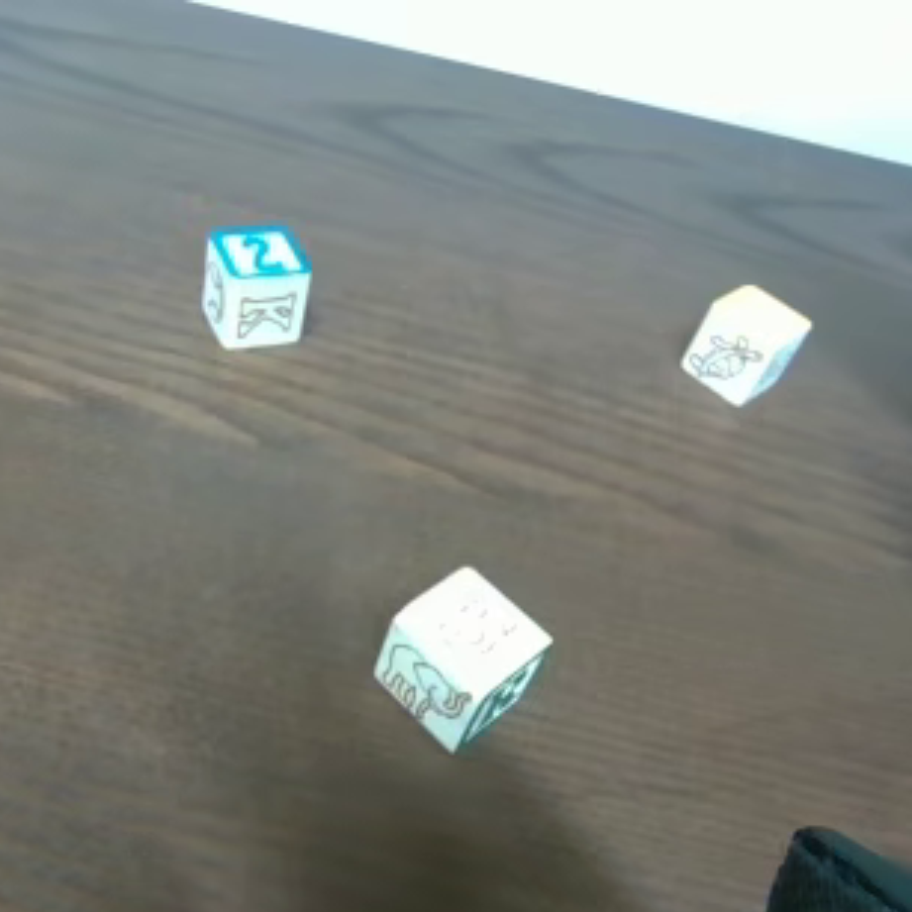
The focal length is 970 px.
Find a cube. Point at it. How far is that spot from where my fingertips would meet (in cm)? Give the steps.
Where the fingertips would meet: pixel (309, 877), depth ~ 9.5 cm
Cube: pixel (461, 658), depth ~ 23.4 cm
Ahead = object depth - fingertip depth = 23.4 - 9.5 = 13.9 cm
Right of the fingertips ~ 3.6 cm
Down from the fingertips ~ -0.4 cm
Straight-line distance = sqrt(ahead**2 + right**2 + down**2) = sqrt(13.9**2 + 3.6**2 + (-0.4)**2) = 14.4 cm
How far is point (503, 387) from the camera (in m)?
0.36
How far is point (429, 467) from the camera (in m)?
0.32
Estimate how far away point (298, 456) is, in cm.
31.5
